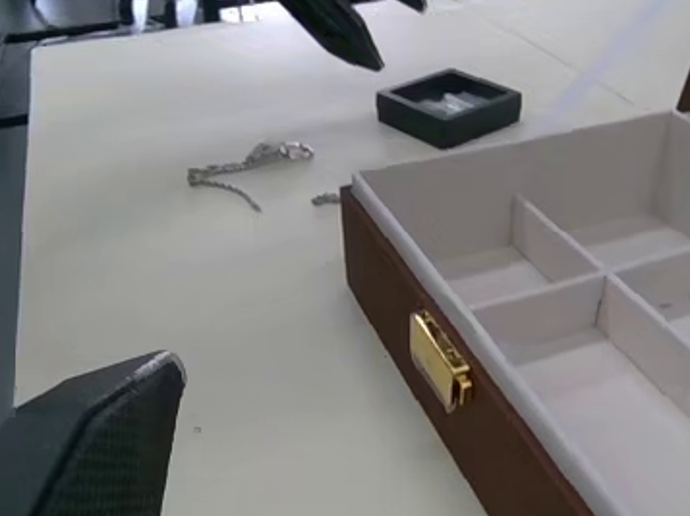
What is the distance between pixel (118, 180) and pixel (594, 161), measured point to point? Use mm. Roughly is fine. Number only.
273
quick q: pixel (308, 229) under 600 millimeters from the cam? Reply YES or NO.
YES.
Estimate the distance between the camera and pixel (594, 161). Use mm. Roughly is fine. Number only.
352
What is the range offset of pixel (118, 180) behind pixel (588, 383)? Use mm. Roughly is fine. Number only.
186
distance from camera to pixel (451, 457)? Use mm. Roughly is fine. Number only.
258
What is the depth separation between pixel (466, 486) and pixel (397, 215), the farther of the two? Use mm. Roughly is fine. Number only.
85
What's the 3D distance pixel (466, 486) to pixel (451, 457)? Use mm. Roughly is fine. Number only.
14
